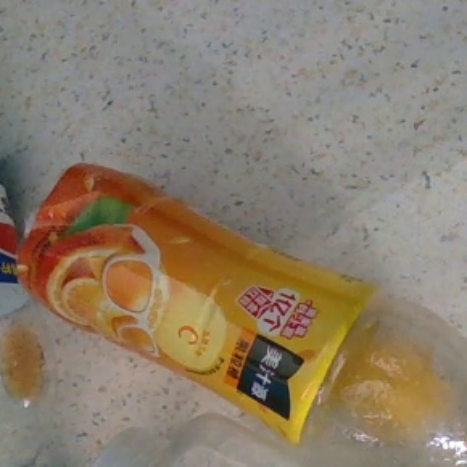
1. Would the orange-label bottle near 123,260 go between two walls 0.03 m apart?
No
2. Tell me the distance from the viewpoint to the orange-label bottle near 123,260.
0.217 m
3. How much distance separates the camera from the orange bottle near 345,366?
0.197 m
